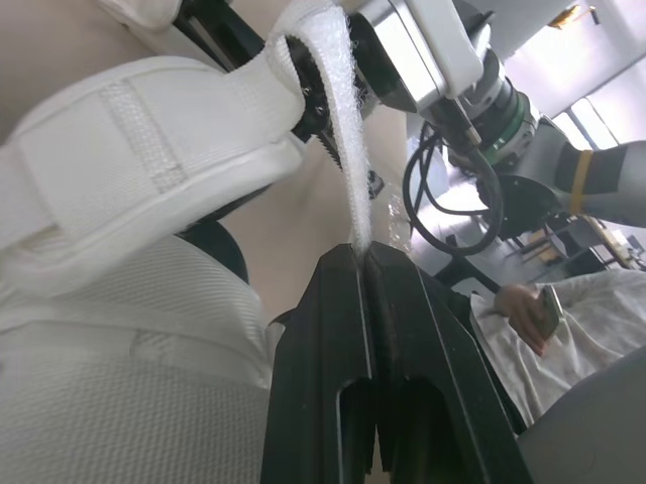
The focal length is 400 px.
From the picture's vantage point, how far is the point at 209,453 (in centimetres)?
7.3

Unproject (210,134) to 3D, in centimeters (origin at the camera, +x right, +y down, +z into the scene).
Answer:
(-2.5, -2.3, 8.6)

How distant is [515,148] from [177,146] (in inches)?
10.48

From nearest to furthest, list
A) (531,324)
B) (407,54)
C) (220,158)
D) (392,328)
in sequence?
(392,328), (220,158), (407,54), (531,324)

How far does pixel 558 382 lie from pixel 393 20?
3.135 ft

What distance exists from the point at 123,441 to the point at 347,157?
6.6 cm

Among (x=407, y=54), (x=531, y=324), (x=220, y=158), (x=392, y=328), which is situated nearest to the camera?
(x=392, y=328)

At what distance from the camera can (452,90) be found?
0.431 ft

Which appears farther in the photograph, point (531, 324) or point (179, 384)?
point (531, 324)

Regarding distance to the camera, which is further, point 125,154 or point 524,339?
point 524,339

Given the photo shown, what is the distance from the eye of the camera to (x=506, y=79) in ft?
0.866

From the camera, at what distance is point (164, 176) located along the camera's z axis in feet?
0.258

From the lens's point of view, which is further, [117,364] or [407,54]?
[407,54]

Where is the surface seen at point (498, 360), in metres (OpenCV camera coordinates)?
(0.386, 0.268, 0.885)

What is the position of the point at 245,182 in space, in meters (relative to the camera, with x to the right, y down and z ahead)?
(-0.018, -0.013, 0.090)

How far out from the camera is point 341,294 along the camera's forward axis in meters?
0.068

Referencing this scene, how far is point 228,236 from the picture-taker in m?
0.176

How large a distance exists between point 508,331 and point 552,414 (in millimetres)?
713

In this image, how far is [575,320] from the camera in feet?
3.023

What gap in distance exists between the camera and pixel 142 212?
0.077m

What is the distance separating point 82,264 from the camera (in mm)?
76

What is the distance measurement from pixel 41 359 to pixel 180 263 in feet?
0.121
